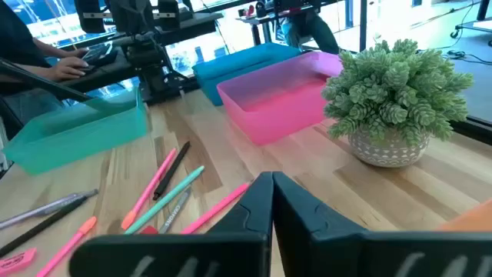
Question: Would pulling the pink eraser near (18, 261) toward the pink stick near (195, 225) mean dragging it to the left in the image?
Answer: no

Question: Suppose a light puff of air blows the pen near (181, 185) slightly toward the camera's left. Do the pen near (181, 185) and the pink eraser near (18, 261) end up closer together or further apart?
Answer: closer together

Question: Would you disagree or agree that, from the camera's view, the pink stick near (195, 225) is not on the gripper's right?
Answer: agree

